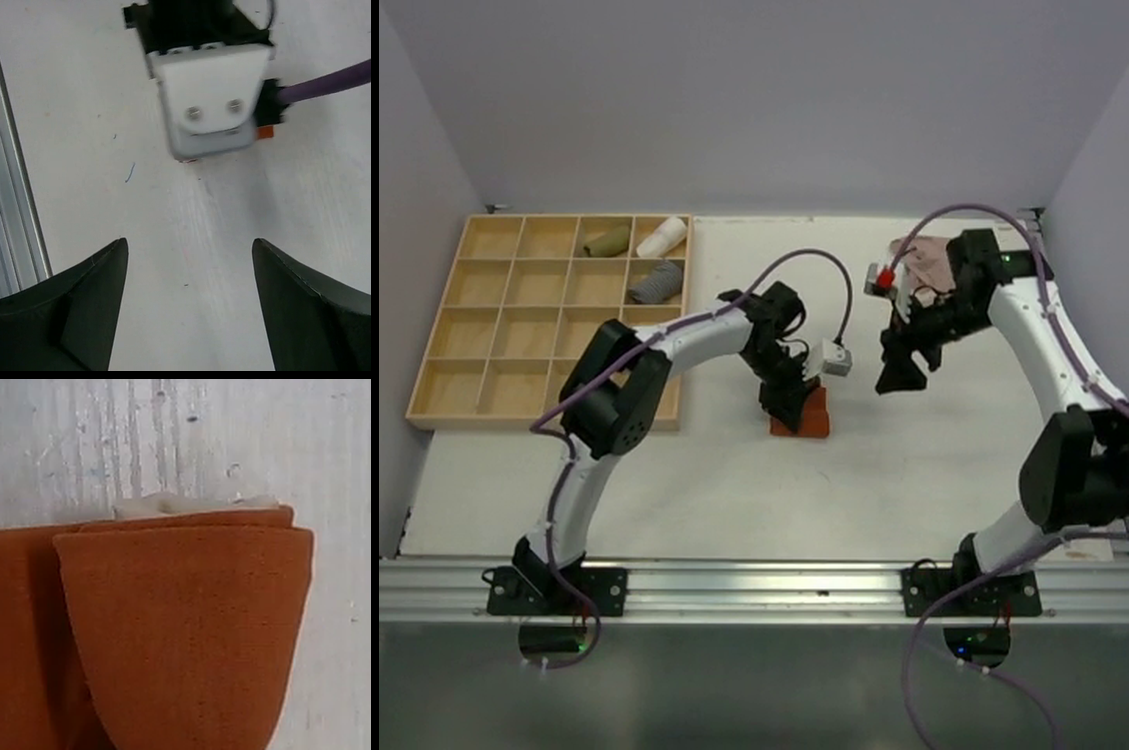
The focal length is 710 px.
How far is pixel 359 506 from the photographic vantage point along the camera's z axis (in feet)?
0.54

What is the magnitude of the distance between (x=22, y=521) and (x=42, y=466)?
1.1 centimetres

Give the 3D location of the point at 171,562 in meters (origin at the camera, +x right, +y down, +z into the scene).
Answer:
(-0.002, 0.000, 0.117)

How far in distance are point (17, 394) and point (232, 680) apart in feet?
0.22

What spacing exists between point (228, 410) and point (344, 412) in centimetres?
2.8

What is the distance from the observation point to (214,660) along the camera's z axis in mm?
116

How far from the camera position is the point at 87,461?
143 millimetres

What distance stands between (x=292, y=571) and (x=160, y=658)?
0.03 meters

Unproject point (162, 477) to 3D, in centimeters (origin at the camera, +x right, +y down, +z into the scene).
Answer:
(-0.4, -1.7, 14.8)

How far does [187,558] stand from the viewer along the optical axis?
116 mm

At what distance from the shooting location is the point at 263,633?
0.12 metres

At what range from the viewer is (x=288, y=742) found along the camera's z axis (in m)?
0.16

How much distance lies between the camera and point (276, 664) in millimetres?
119

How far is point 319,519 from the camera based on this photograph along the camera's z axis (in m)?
0.16

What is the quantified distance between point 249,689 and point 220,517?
2.9 centimetres

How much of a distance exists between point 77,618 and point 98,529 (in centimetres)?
1.6

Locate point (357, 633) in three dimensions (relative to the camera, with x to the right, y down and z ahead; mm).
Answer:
(41, 16, 165)

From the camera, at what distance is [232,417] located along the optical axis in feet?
0.50
